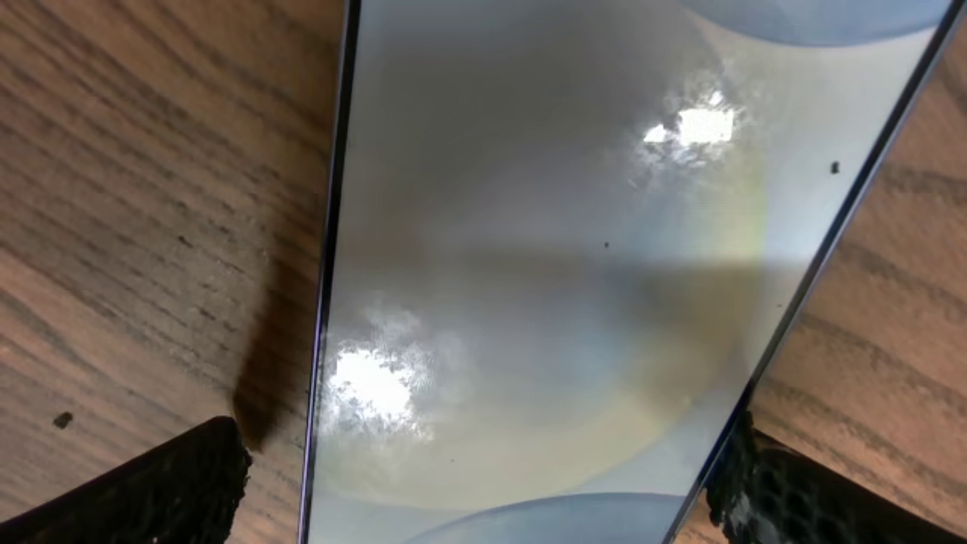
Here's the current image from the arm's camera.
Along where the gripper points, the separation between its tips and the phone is 0.6 centimeters.
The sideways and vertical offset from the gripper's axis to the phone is 2.0 centimeters right and 5.5 centimeters up.
